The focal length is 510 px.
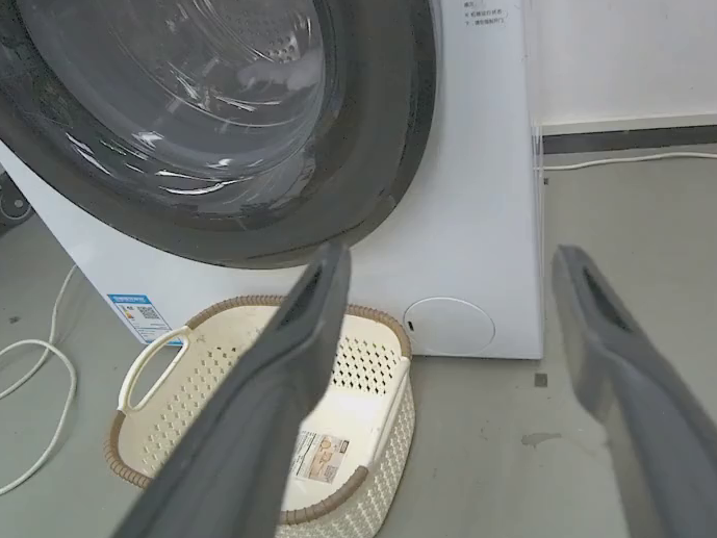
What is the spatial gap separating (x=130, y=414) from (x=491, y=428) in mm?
403

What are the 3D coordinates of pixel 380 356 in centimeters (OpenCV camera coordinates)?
(2.6, 10.5, 63.0)

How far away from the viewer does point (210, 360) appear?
690 millimetres

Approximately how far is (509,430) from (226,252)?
1.267 feet

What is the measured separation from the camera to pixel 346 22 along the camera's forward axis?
0.363 m

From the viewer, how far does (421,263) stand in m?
0.562

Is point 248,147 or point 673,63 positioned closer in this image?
point 248,147

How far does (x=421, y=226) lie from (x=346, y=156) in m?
0.126

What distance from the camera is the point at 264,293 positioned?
2.210 ft

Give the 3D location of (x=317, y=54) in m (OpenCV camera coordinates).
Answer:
(-0.036, -0.188, 0.442)

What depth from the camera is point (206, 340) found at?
0.679 m

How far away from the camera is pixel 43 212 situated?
68.4 cm

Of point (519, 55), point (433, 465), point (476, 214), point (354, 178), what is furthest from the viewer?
point (433, 465)

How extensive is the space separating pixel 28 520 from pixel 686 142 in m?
1.189

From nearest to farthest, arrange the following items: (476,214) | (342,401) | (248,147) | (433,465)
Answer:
(476,214) < (248,147) < (433,465) < (342,401)

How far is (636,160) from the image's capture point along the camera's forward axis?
0.906 meters

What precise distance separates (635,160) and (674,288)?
0.339 meters

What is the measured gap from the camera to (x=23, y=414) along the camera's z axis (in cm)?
86.0

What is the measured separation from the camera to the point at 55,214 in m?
0.680

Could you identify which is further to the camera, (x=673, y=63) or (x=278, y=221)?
(x=673, y=63)

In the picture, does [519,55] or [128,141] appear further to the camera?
[128,141]

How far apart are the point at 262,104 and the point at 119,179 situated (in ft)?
0.584

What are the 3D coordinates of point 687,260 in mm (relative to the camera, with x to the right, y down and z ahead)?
(492, -11, 706)
